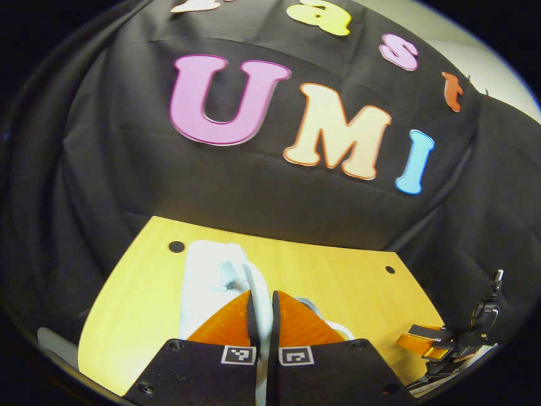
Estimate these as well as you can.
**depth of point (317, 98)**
about 0.51 metres

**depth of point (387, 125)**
about 0.56 metres

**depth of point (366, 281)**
about 0.60 metres

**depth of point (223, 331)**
about 0.08 metres

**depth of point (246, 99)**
about 0.48 metres

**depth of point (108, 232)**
about 0.63 metres

